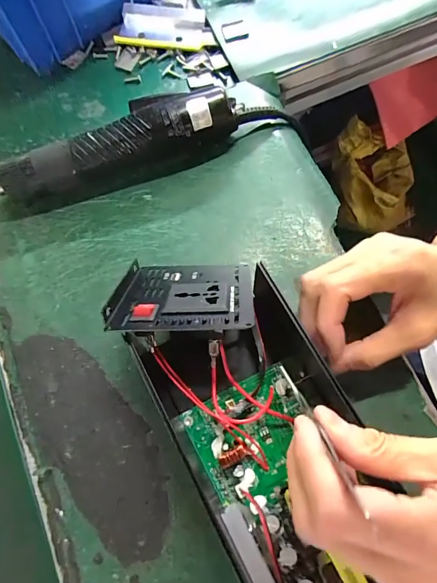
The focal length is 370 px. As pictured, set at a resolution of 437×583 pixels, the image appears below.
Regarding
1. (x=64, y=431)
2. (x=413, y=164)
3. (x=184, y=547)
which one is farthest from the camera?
(x=413, y=164)

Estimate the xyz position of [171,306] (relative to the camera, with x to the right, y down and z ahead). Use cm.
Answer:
(-2.9, 1.2, 23.3)

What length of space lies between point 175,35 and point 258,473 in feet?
1.310

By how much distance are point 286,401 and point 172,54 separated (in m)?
0.342

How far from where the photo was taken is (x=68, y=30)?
365 mm

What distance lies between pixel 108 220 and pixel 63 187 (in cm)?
4.3

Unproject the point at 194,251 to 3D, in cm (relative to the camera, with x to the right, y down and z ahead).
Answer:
(-2.0, -2.9, 31.0)

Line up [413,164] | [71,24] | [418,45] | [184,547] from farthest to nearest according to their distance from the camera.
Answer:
[413,164] > [418,45] > [71,24] > [184,547]

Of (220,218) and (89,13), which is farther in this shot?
(89,13)

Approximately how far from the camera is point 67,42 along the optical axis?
14.64 inches

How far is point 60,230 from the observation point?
32.2 cm

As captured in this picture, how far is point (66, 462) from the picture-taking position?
25.3 cm

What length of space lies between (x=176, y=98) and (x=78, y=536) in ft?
1.097

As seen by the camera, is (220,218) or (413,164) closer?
(220,218)

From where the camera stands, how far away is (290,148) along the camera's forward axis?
34.4cm

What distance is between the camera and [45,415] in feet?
0.873

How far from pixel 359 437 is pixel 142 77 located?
0.374m

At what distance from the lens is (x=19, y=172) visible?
30.4 centimetres

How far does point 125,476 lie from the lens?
248mm

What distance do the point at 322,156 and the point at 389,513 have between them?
106.4 centimetres

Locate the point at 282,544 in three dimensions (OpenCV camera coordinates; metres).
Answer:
(0.037, 0.151, 0.202)

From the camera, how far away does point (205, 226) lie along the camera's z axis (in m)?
0.319
